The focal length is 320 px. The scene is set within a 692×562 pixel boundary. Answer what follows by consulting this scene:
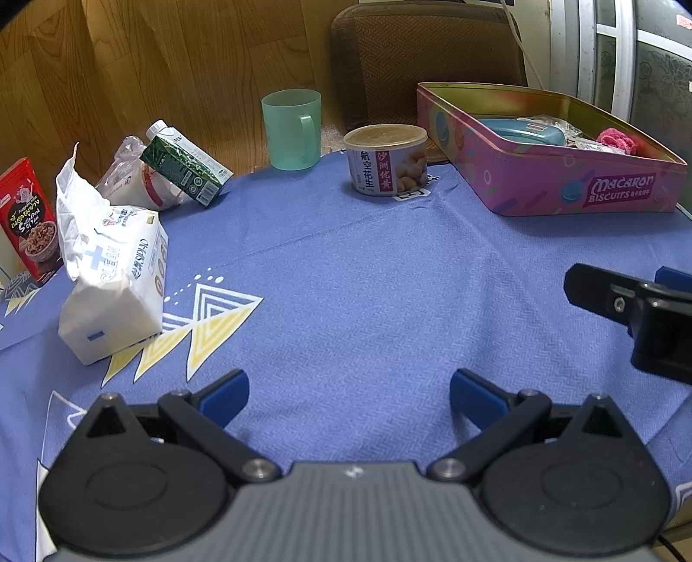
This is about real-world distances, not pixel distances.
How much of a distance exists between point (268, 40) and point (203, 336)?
436 mm

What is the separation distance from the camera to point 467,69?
0.422 meters

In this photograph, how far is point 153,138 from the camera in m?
0.307

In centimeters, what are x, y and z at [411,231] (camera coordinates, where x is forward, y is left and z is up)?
(25.3, -4.6, 5.3)

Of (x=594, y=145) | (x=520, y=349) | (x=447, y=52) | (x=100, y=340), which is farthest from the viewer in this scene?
(x=447, y=52)

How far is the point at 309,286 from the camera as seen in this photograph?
0.744 feet

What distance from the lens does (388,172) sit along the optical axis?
29.0cm

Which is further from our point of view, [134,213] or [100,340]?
[134,213]

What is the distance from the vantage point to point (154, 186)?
35.5cm

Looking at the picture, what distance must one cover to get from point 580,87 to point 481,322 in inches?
26.14

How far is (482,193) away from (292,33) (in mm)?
375

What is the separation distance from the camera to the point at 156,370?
0.188 metres

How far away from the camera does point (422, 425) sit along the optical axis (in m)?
0.145

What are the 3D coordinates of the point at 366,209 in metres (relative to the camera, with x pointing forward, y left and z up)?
(0.283, -0.011, 0.078)

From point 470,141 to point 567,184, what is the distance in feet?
0.331

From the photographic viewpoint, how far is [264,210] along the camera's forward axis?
1.065ft

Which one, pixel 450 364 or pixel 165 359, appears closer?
pixel 450 364

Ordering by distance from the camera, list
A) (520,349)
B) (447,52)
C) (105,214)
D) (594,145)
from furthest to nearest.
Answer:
(447,52), (594,145), (105,214), (520,349)

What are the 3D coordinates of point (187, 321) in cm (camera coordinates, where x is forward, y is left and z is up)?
(21.8, 12.5, -1.9)

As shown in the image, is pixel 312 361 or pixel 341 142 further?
pixel 341 142

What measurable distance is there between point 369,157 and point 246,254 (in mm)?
145

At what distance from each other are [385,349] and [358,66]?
1.413 feet

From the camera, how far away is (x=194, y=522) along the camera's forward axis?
4.1 cm
